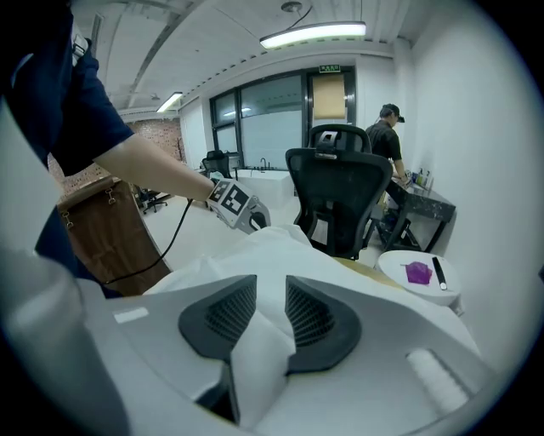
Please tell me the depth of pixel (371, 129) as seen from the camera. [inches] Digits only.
36.0
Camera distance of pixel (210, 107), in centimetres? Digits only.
281.0
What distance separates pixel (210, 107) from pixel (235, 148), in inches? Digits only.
60.2
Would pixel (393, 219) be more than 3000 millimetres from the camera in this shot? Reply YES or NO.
NO
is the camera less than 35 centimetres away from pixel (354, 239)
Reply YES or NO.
NO
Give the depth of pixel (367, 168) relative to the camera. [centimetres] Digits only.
42.4
